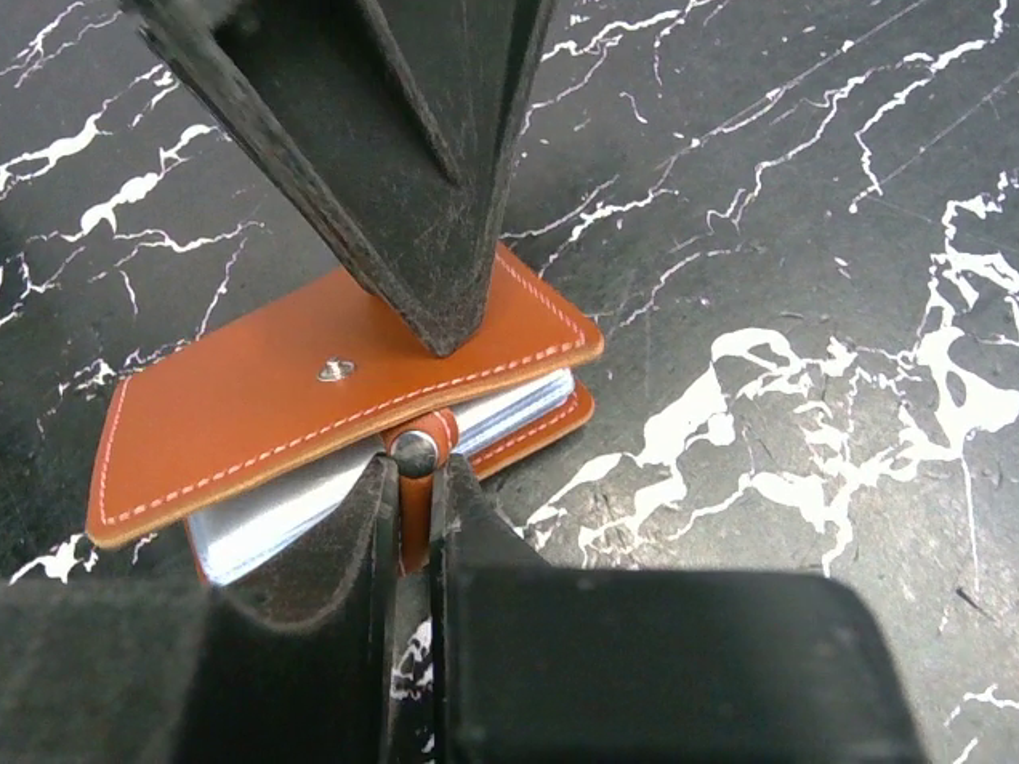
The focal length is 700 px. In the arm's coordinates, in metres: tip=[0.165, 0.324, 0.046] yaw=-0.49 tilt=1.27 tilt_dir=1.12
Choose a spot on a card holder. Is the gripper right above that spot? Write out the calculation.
Card holder: at (314, 375)
Where the gripper would land: (439, 503)
Gap right in the picture ≈ -0.021 m
Gap up in the picture ≈ 0.020 m
Picture right, in the arm's axes = (cos(yaw), sin(yaw)) = (cos(-0.49), sin(-0.49)) = (0.882, -0.471)
Picture up, in the arm's axes = (-sin(yaw), cos(yaw)) = (0.471, 0.882)
Move = gap right · picture right + gap up · picture up = -0.021 · (0.882, -0.471) + 0.020 · (0.471, 0.882) = (-0.009, 0.028) m
New position = tip + move = (0.165, 0.324) + (-0.009, 0.028) = (0.156, 0.352) m
Length of the move = √((-0.009)² + 0.028²) = 0.029 m
Lined up (within 0.02 m)? 0.029 ≥ 0.02, so no
